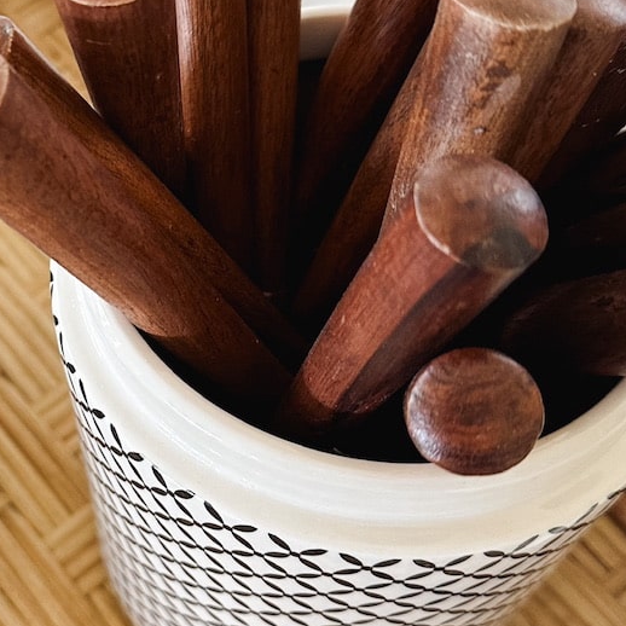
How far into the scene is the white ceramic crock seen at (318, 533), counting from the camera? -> approx. 35.5 centimeters
